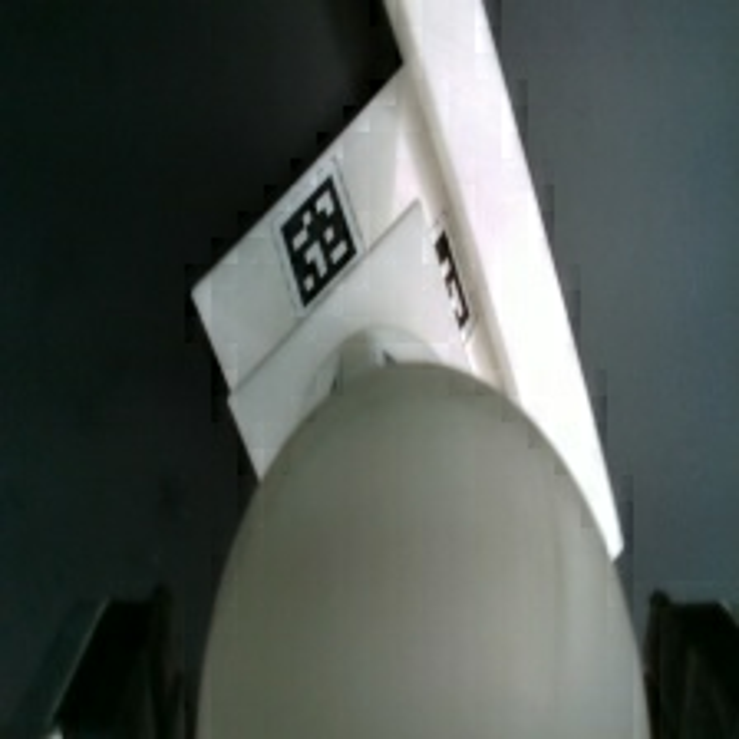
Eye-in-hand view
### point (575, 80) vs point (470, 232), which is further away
point (575, 80)

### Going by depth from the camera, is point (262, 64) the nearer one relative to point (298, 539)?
No

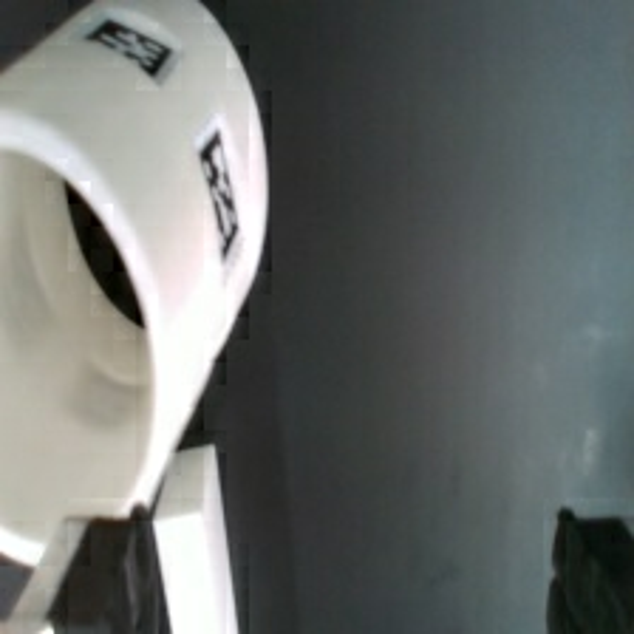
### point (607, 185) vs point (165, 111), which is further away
point (607, 185)

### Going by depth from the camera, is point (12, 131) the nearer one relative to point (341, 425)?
Yes

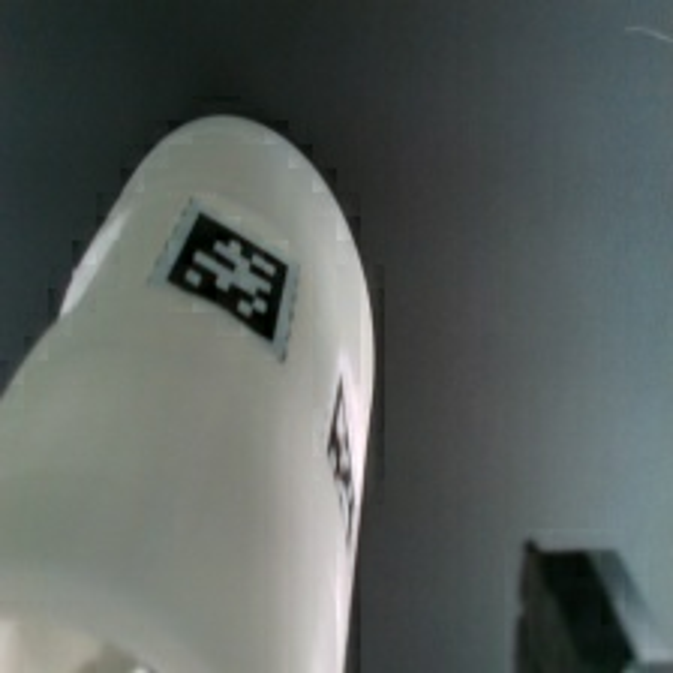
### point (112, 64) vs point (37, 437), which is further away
point (112, 64)

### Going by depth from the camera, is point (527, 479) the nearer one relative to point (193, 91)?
No

